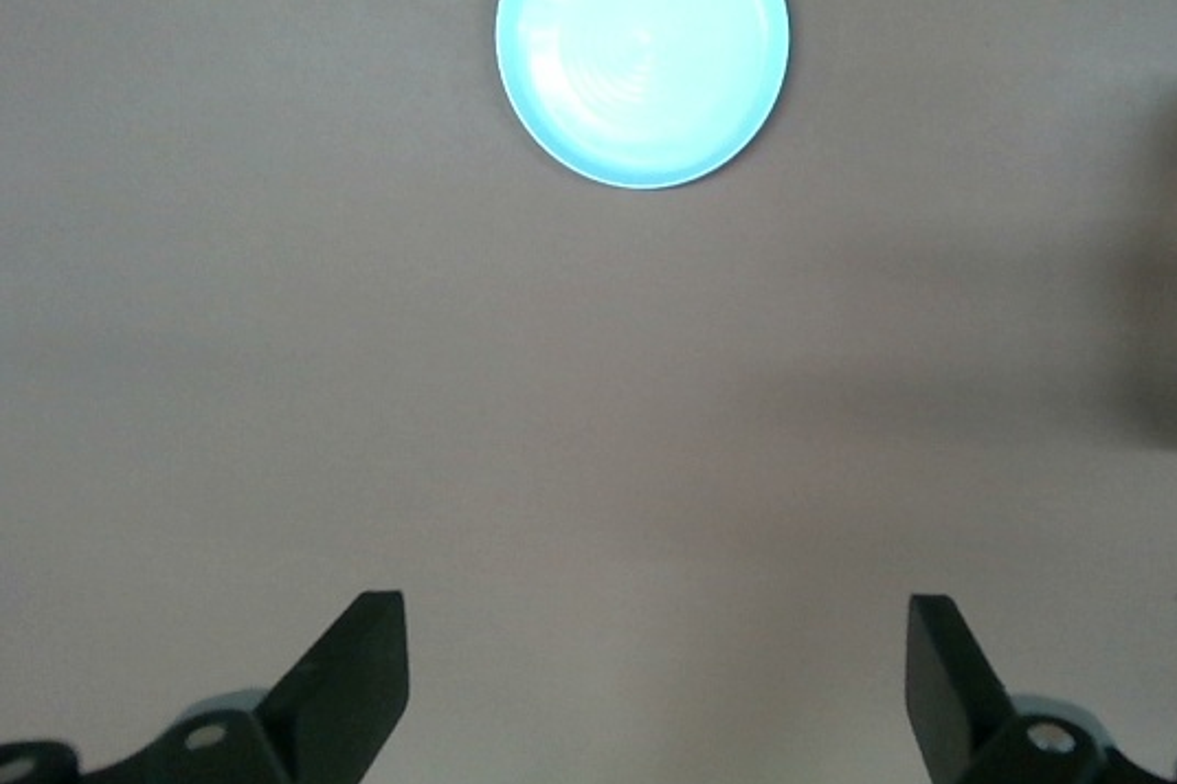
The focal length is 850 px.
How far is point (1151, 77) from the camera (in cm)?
55.4
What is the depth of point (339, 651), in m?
0.127
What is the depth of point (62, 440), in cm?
61.3
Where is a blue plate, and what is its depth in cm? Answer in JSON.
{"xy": [642, 5], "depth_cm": 54.6}
